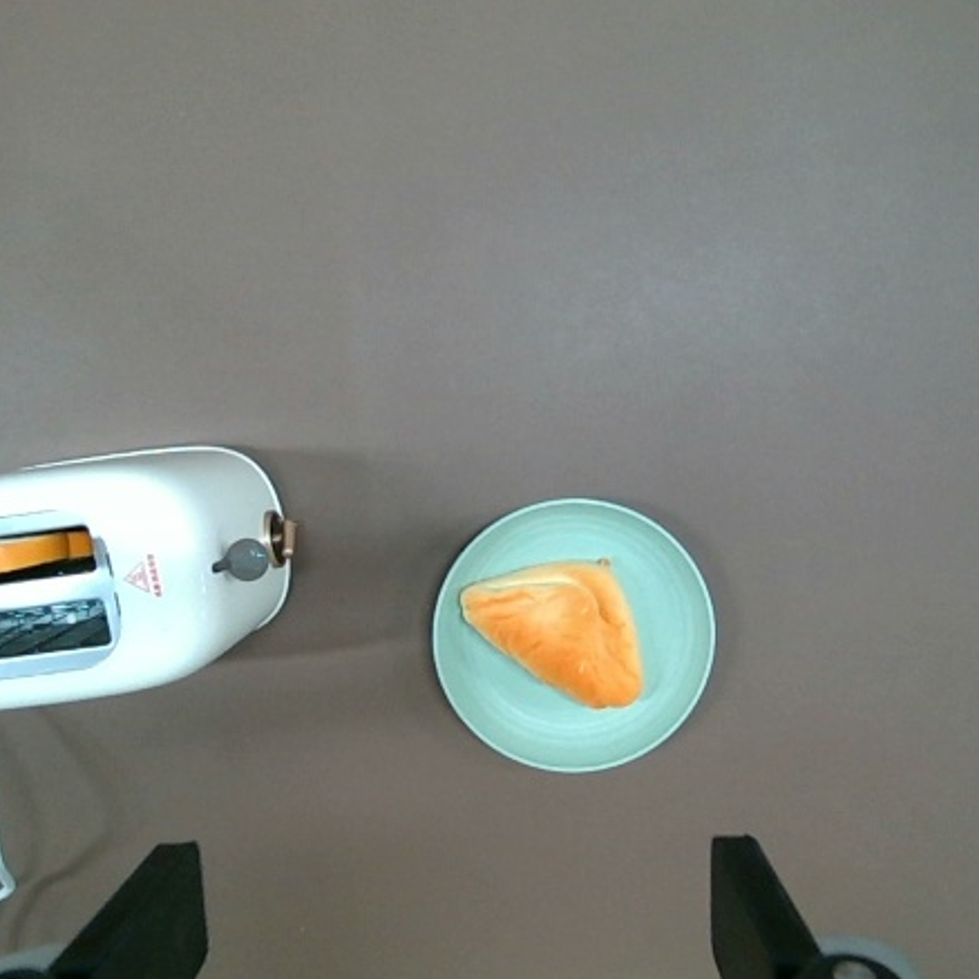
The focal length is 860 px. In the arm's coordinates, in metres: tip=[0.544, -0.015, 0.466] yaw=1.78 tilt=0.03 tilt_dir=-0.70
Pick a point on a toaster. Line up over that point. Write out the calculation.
Toaster: at (184, 573)
Going straight down, the gripper lands at: (524, 515)
Error right in the image ≈ -0.183 m
Error up in the image ≈ -0.009 m
Image right, in the arm's axes = (cos(yaw), sin(yaw)) = (cos(1.78), sin(1.78)) = (-0.208, 0.978)
Image up, in the arm's axes = (-sin(yaw), cos(yaw)) = (-0.978, -0.208)
Move = error right × image right + error up × image up = -0.183 × (-0.208, 0.978) + (-0.009) × (-0.978, -0.208) = (0.047, -0.177) m
Target = tip + move = (0.544, -0.015) + (0.047, -0.177) = (0.591, -0.192) m
Distance to move = √(0.047² + (-0.177)²) = 0.183 m
Lined up to begin with (within 0.02 m)? 0.183 ≥ 0.02, so no
